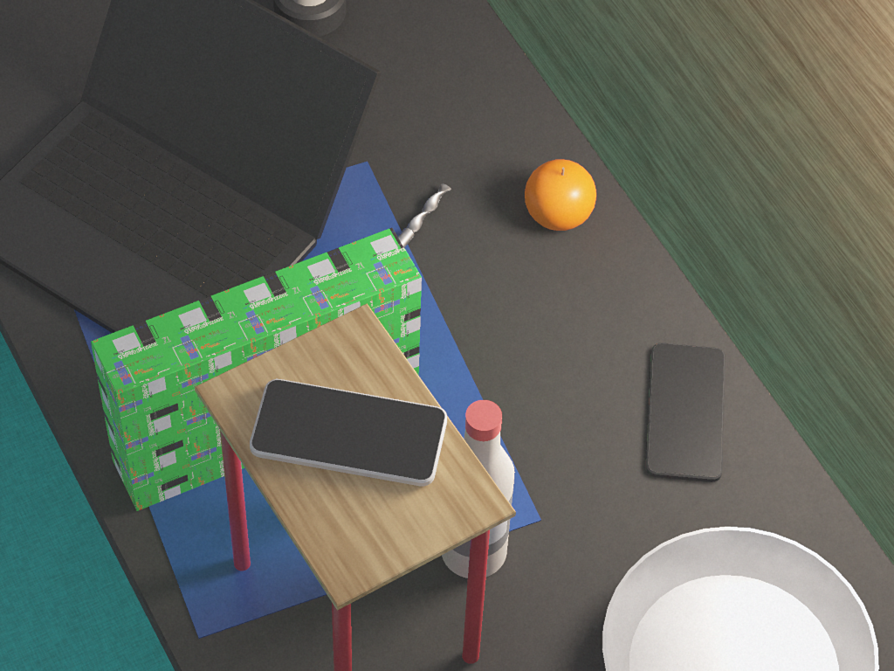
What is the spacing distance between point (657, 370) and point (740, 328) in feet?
1.799

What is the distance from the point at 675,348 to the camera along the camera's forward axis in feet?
7.253

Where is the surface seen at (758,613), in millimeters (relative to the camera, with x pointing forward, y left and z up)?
(2058, -279, -249)

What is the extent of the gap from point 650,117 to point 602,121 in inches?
5.74

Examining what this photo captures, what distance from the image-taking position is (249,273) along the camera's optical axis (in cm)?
223.9

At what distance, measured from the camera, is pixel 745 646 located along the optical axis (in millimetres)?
2039

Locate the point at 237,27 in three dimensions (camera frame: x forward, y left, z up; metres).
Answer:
(2.246, 0.205, 0.301)

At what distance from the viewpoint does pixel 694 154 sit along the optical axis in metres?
2.648

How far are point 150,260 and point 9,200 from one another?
0.532 ft

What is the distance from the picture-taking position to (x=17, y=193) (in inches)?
90.05

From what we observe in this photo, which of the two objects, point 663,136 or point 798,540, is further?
point 663,136

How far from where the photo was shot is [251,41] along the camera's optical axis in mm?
2242

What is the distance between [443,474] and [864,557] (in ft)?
1.603

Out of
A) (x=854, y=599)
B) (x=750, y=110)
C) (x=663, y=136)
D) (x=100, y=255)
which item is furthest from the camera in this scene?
(x=663, y=136)

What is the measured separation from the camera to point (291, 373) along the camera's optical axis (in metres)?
1.859

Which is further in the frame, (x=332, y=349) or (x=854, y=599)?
(x=854, y=599)

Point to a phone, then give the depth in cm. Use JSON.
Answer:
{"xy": [348, 432], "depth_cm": 182.0}

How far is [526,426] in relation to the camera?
7.108 feet
